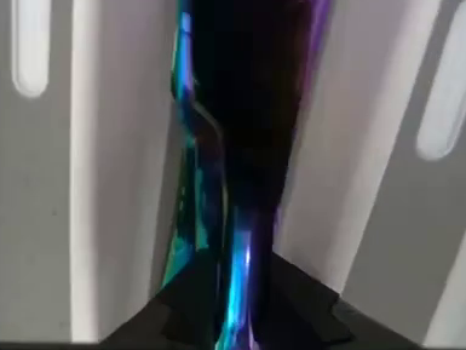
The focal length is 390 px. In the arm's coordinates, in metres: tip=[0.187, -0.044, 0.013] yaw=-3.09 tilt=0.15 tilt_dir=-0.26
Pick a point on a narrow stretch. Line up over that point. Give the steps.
Narrow stretch: pixel (234, 270)
Where the gripper would land: (235, 259)
Error right in the image ≈ 0.000 m
Error up in the image ≈ 0.004 m
Image right, in the arm's axes = (cos(yaw), sin(yaw)) = (cos(-3.09), sin(-3.09)) = (-0.999, -0.052)
Image up, in the arm's axes = (-sin(yaw), cos(yaw)) = (0.052, -0.999)
Move = error right × image right + error up × image up = 0.000 × (-0.999, -0.052) + 0.004 × (0.052, -0.999) = (0.000, -0.004) m
New position = tip + move = (0.187, -0.044) + (0.000, -0.004) = (0.187, -0.048) m
Distance to move = √(0.000² + (-0.004)²) = 0.004 m
Already lined up (within 0.02 m)? 0.004 < 0.02, so yes
